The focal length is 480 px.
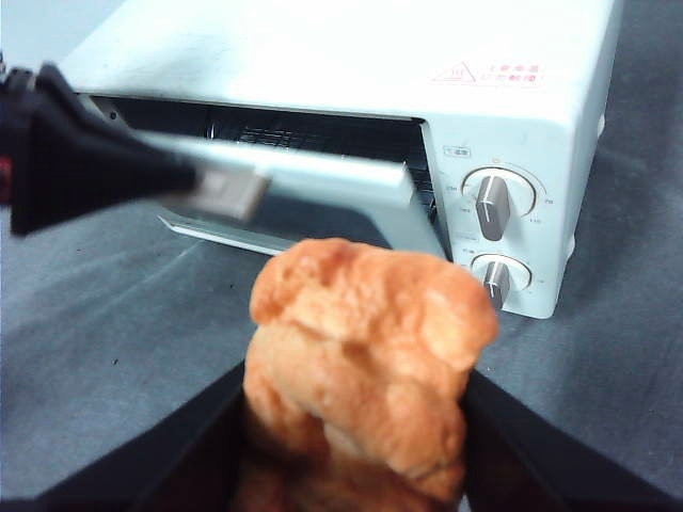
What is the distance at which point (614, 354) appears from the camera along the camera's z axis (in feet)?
1.095

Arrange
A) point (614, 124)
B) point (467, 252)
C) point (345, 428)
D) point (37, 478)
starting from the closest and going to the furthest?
point (345, 428) → point (467, 252) → point (37, 478) → point (614, 124)

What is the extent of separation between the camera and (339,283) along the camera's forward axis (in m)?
0.099

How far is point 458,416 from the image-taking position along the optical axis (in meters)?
0.096

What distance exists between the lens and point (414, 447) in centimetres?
8.6

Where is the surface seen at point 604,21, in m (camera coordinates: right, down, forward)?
(0.117, -0.107, 0.222)

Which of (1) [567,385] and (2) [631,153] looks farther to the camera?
(2) [631,153]

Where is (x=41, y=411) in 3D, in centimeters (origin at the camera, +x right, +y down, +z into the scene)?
(-28.1, 14.3, 44.0)

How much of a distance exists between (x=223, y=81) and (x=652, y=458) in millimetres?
342

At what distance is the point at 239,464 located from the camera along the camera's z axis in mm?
103

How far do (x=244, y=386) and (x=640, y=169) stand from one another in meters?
0.427

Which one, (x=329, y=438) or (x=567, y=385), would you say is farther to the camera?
(x=567, y=385)

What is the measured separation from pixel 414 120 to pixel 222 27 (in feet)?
0.557

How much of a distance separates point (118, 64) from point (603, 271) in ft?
1.251

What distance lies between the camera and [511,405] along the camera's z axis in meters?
0.093

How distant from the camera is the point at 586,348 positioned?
1.119ft

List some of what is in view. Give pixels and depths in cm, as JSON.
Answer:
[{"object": "oven", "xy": [352, 54], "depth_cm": 25.9}, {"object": "golden-orange bread", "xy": [368, 352], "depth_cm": 9.5}]

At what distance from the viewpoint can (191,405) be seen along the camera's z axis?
0.094 meters
